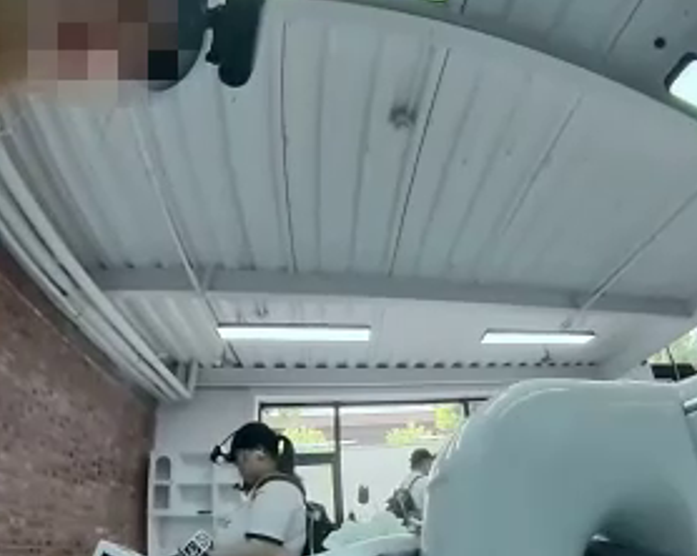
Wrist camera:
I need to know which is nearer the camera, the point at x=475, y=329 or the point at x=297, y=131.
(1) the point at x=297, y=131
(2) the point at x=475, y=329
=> 1
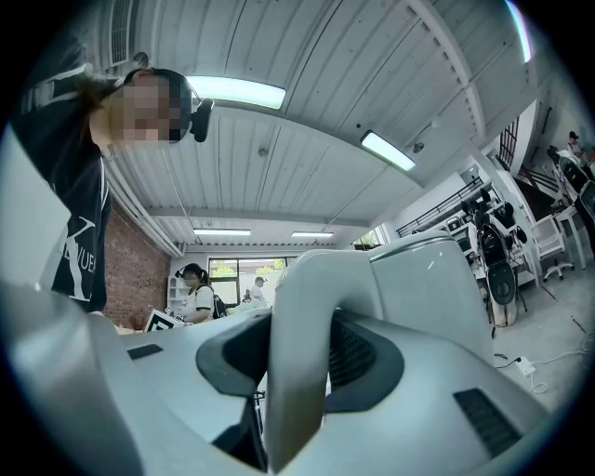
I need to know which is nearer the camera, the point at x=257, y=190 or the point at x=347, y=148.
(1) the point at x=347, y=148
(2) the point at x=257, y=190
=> 1
